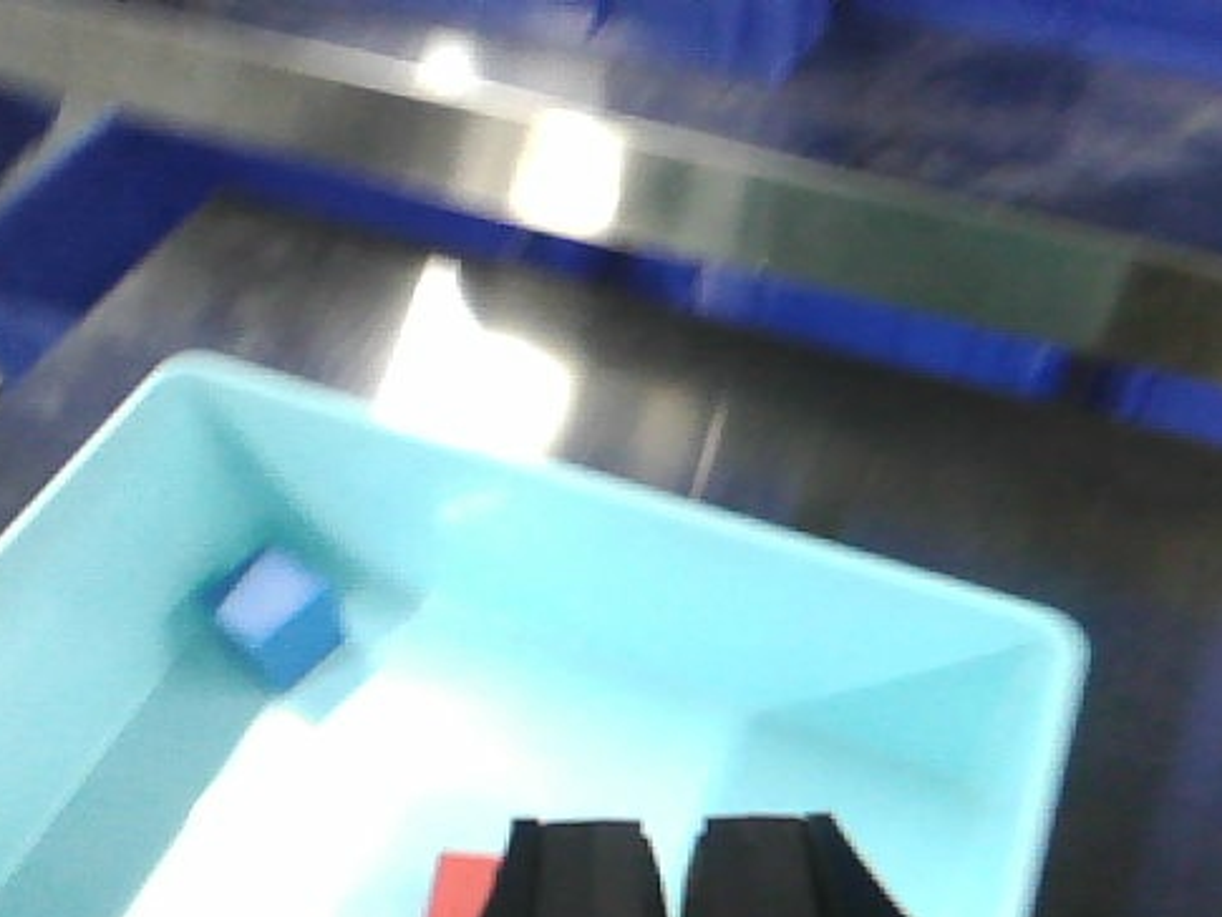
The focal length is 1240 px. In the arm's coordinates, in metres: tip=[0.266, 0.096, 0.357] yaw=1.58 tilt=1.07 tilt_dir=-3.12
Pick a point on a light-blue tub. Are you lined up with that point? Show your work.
Light-blue tub: at (971, 631)
Where the gripper would land if lowered straight down: (666, 875)
Error right in the picture ~ 0.096 m
Error up in the picture ~ 0.176 m
Picture right, in the arm's axes = (cos(yaw), sin(yaw)) = (cos(1.58), sin(1.58)) = (-0.009, 1.000)
Picture up, in the arm's axes = (-sin(yaw), cos(yaw)) = (-1.000, -0.009)
Move = error right * picture right + error up * picture up = 0.096 * (-0.009, 1.000) + 0.176 * (-1.000, -0.009) = (-0.177, 0.094) m
Target = tip + move = (0.266, 0.096) + (-0.177, 0.094) = (0.089, 0.190) m
Length of the move = sqrt((-0.177)**2 + 0.094**2) = 0.200 m
Lined up (within 0.02 m)? 0.200 >= 0.02, so no
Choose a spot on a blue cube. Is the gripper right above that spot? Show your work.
Blue cube: at (273, 615)
Where the gripper would land if lowered straight down: (666, 875)
Error right in the picture ~ -0.142 m
Error up in the picture ~ 0.225 m
Picture right, in the arm's axes = (cos(yaw), sin(yaw)) = (cos(1.58), sin(1.58)) = (-0.009, 1.000)
Picture up, in the arm's axes = (-sin(yaw), cos(yaw)) = (-1.000, -0.009)
Move = error right * picture right + error up * picture up = -0.142 * (-0.009, 1.000) + 0.225 * (-1.000, -0.009) = (-0.224, -0.144) m
Target = tip + move = (0.266, 0.096) + (-0.224, -0.144) = (0.042, -0.048) m
Length of the move = sqrt((-0.224)**2 + (-0.144)**2) = 0.266 m
Lined up (within 0.02 m)? 0.266 >= 0.02, so no
